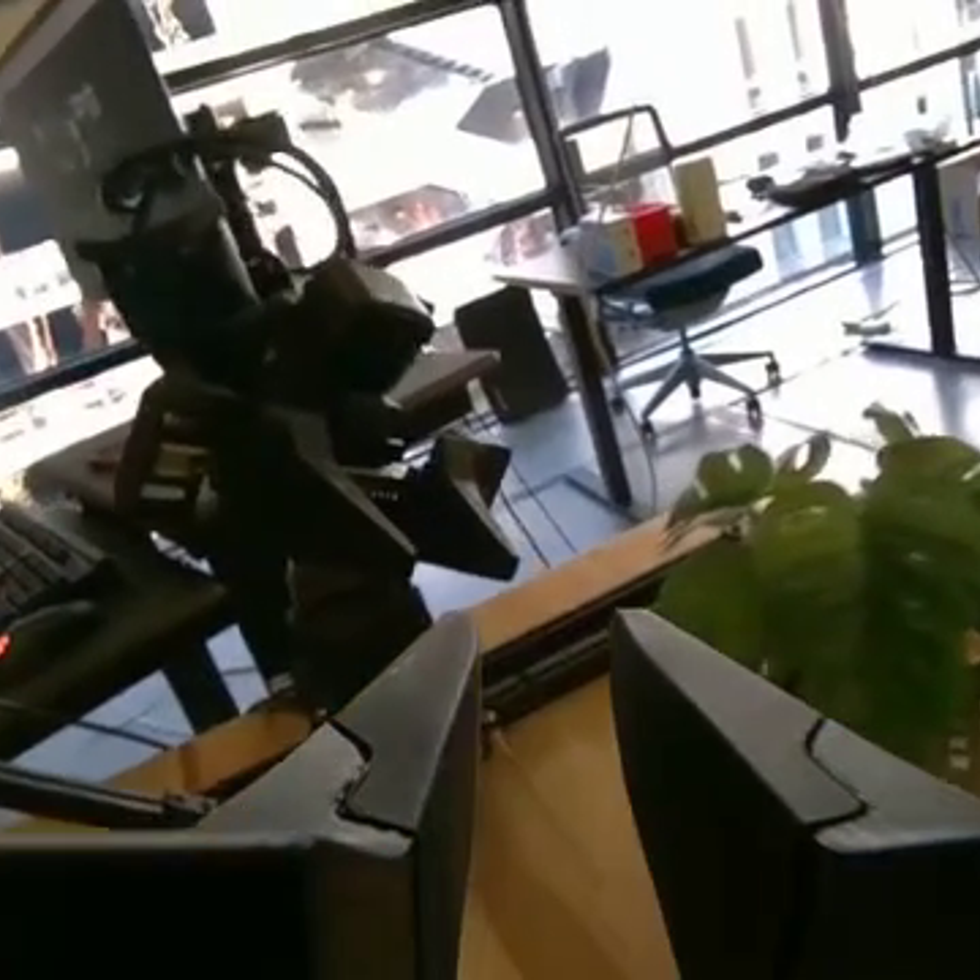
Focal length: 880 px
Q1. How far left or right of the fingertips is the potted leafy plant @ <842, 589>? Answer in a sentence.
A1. Taken left-right from the claw, the potted leafy plant @ <842, 589> is located 13.4 centimetres to the right.

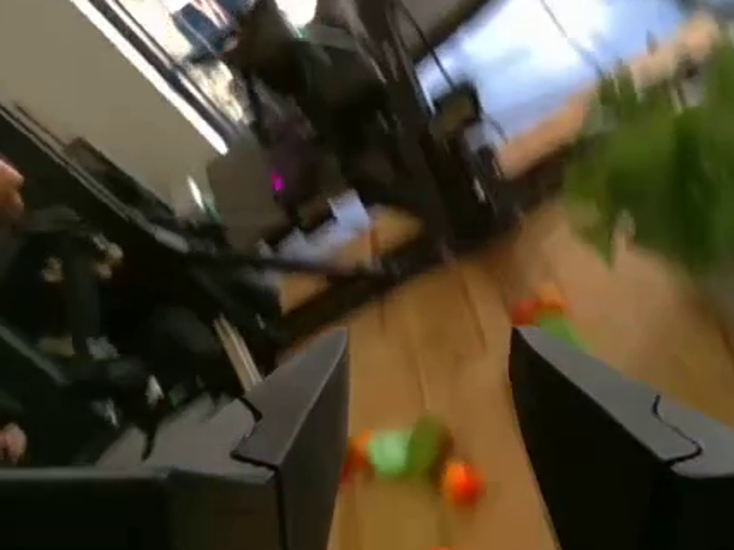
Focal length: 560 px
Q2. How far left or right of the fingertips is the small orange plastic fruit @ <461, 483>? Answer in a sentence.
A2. Taken left-right from the claw, the small orange plastic fruit @ <461, 483> is located 5.6 centimetres to the right.

